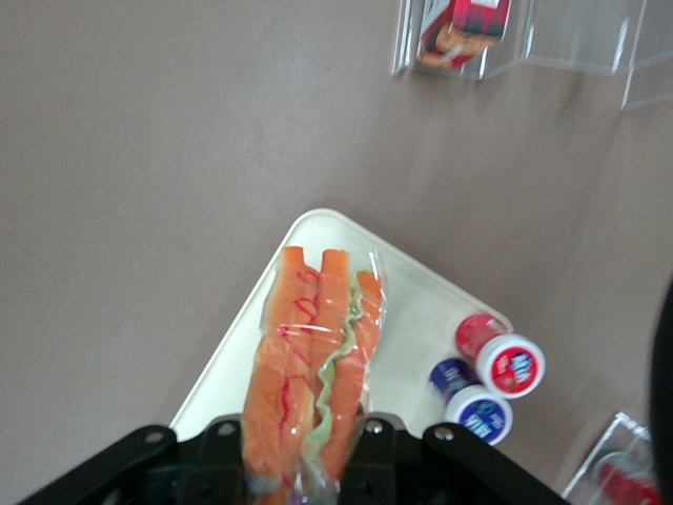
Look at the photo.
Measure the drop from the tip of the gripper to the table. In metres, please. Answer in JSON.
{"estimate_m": 0.258}
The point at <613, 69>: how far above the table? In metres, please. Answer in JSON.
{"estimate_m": 0.000}
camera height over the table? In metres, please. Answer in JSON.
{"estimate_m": 0.401}
